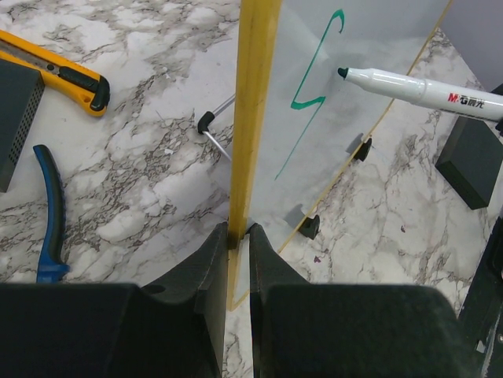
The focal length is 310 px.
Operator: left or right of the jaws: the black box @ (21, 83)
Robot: left
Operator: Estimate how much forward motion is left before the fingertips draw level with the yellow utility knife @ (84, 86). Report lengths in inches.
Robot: about 6.4 inches
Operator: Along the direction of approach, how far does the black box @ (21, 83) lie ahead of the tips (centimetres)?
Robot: about 14.3 centimetres
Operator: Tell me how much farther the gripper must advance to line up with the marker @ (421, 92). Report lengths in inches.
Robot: about 0.7 inches
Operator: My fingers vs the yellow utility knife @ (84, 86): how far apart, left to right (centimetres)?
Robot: left by 14.2 centimetres
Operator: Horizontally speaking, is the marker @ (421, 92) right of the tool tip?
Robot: yes
